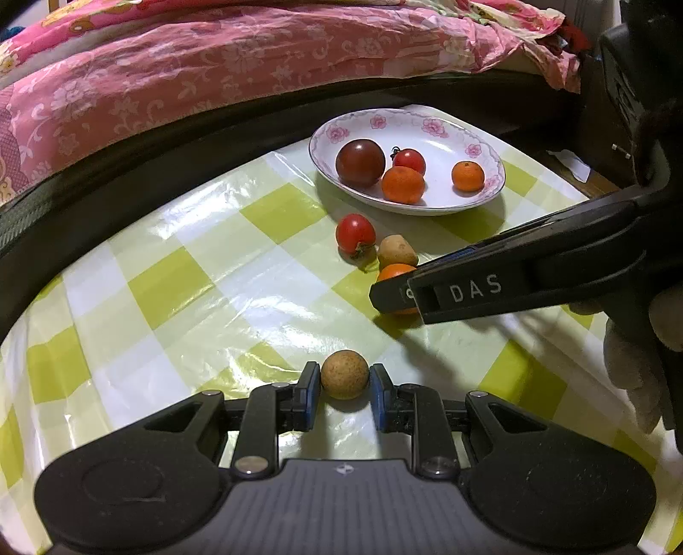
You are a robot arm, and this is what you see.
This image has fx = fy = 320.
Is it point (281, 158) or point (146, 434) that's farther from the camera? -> The more distant is point (281, 158).
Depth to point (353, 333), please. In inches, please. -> Its depth is about 7.6 inches.
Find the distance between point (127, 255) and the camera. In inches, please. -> It's 8.7 inches away.
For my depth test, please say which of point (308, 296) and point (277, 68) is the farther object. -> Point (277, 68) is further.
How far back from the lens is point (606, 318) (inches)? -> 7.8 inches, roughly.
